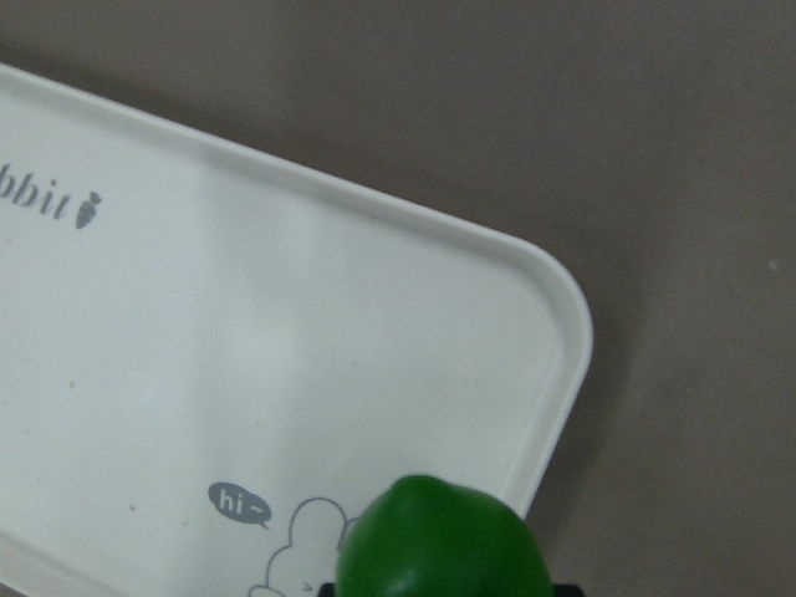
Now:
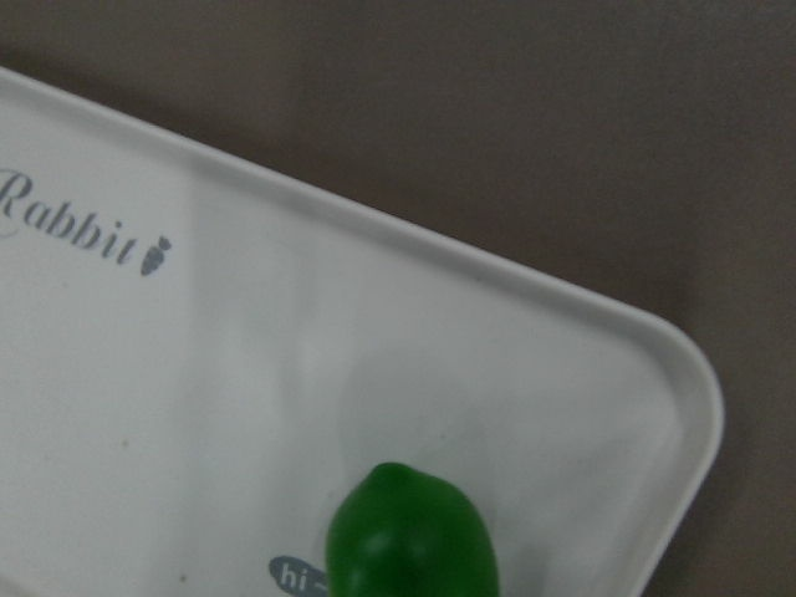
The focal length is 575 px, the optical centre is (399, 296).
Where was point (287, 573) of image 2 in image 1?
[225, 498]
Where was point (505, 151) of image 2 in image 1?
[392, 97]
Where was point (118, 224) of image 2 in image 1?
[53, 182]
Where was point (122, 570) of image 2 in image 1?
[78, 504]
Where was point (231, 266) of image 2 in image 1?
[156, 217]
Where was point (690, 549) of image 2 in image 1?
[577, 456]
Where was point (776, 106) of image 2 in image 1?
[627, 43]
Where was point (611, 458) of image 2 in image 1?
[501, 376]
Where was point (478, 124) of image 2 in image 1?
[366, 73]
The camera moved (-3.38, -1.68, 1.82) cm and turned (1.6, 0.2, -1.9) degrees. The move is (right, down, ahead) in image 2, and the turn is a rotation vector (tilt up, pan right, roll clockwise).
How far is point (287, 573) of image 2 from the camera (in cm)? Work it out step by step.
Same point in image 1: (225, 498)
Lens distortion: small
Without the rotation = (225, 498) rotated by (-1.6, -0.2, 1.9) degrees = (214, 510)
Disparity in x = 214 - 287 = -73 px
Pixels from centre = 214 - 399 = -185 px
Depth = (focal length * move right - pixels from centre * move ahead) / disparity = (575 * (-3.38) - (-185) * 1.82) / (-73) = (-1943.5 - (-336.7)) / (-73) = -1606.8 / (-73) = 22.0 cm
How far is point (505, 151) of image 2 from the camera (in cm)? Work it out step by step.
Same point in image 1: (392, 97)
Lens distortion: small
Without the rotation = (392, 97) rotated by (-1.6, -0.2, 1.9) degrees = (396, 115)
Disparity in x = 396 - 505 = -109 px
Pixels from centre = 396 - 399 = -3 px
Depth = (focal length * move right - pixels from centre * move ahead) / disparity = (575 * (-3.38) - (-3) * 1.82) / (-109) = (-1943.5 - (-5.46)) / (-109) = -1938.04 / (-109) = 17.8 cm
